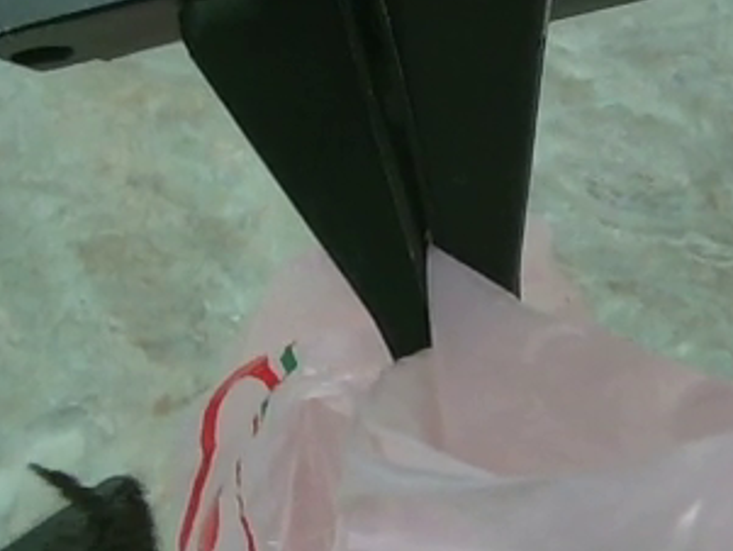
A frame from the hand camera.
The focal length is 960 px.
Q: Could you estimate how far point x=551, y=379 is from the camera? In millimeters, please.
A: 119 mm
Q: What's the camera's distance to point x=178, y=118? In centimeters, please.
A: 63.3 cm
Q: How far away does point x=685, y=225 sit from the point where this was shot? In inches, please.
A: 21.6 in
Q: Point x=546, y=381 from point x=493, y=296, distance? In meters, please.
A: 0.013 m
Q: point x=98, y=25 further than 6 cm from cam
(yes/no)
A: Yes
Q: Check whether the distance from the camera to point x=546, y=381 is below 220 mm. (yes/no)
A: Yes
